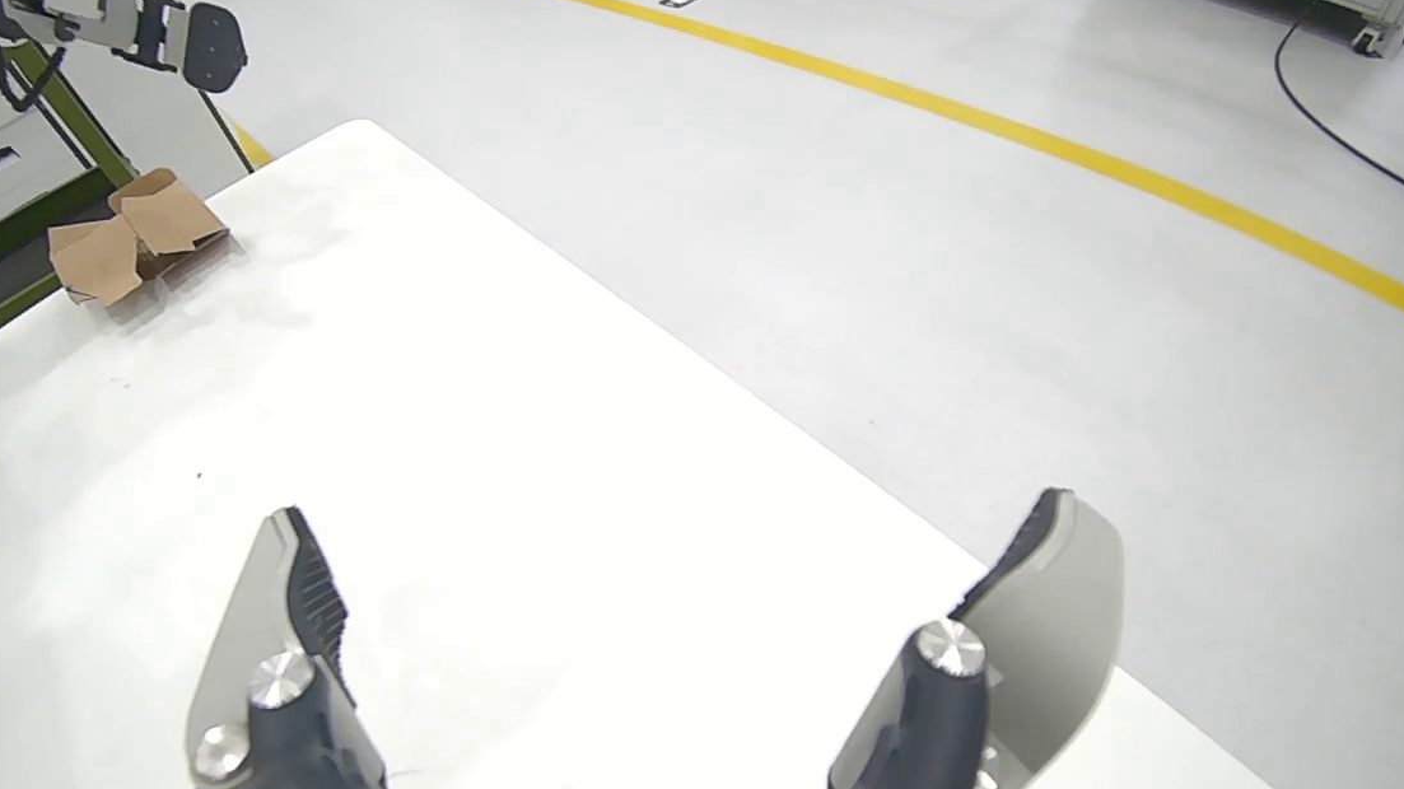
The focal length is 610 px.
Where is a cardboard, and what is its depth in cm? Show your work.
Position in the image: (157, 227)
Endpoints: (60, 279), (197, 199)
Size in pixels = sqrt((197 - 60)^2 + (279 - 199)^2) = 159 px
Actual size ≈ 14.3 cm
Depth = focal length * actual size / size in pixels = 610 * 14.3 / 159 = 54.9 cm
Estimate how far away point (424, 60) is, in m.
1.944
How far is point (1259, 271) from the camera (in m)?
1.225
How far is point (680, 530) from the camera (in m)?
0.359
